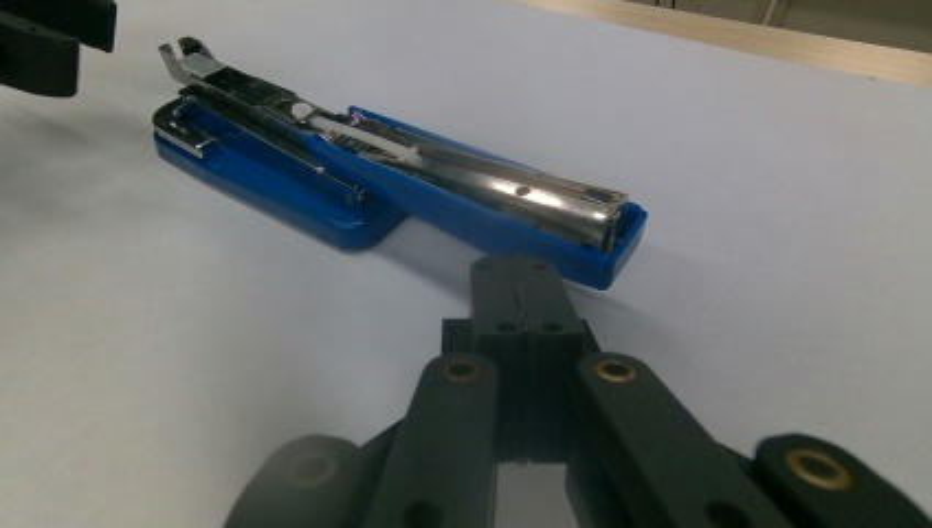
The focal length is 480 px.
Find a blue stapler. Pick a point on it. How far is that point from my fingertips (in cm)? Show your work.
Where the fingertips would meet: pixel (503, 291), depth ≈ 11.2 cm
Blue stapler: pixel (348, 170), depth ≈ 16.0 cm
Ahead = object depth - fingertip depth = 16.0 - 11.2 = 4.8 cm
Right of the fingertips ≈ -4.8 cm
Down from the fingertips ≈ -3.7 cm
Distance = √(ahead² + right² + down²) = √(4.8² + (-4.8)² + (-3.7)²) = 7.7 cm
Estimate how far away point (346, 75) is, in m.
0.26
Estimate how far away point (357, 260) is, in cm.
16.6
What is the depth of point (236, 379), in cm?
13.7
